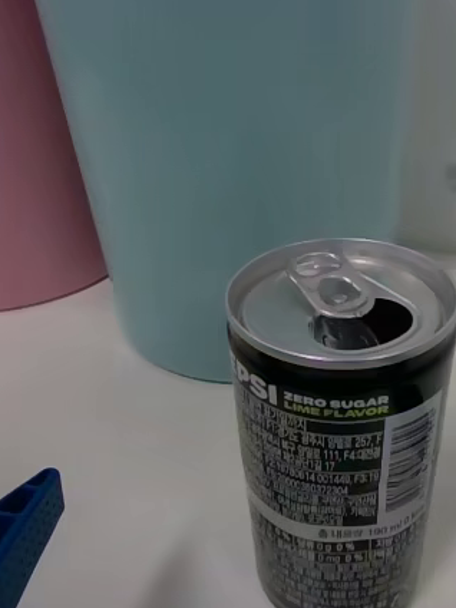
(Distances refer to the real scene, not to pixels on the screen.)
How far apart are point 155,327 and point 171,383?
0.028m

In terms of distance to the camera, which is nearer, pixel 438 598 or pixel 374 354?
pixel 374 354

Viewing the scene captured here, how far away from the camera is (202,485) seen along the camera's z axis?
0.214 metres

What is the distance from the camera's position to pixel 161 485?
216 mm

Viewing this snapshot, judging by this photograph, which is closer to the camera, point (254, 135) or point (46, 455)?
point (254, 135)

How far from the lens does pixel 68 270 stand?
340mm

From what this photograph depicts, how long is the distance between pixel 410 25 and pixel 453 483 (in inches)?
6.86

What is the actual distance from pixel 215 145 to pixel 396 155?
8.6 cm

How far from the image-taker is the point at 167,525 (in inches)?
7.86

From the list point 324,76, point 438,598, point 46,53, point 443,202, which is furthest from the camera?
point 443,202

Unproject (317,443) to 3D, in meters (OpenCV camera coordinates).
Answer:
(0.019, 0.030, 0.117)

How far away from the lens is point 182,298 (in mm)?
242

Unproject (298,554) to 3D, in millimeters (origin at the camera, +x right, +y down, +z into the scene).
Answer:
(18, 64, 141)

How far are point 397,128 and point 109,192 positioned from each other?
0.398 ft

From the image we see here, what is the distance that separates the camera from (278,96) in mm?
192

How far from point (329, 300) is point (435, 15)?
0.774ft

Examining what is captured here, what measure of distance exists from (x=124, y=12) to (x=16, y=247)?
0.561ft

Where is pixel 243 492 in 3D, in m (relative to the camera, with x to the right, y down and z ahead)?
(0.006, 0.070, 0.208)

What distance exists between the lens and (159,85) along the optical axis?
193 mm

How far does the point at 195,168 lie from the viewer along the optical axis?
0.207 metres

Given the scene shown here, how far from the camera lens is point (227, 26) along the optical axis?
179mm

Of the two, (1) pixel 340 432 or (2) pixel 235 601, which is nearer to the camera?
(1) pixel 340 432

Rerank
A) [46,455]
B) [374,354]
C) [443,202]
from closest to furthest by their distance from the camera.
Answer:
[374,354] → [46,455] → [443,202]
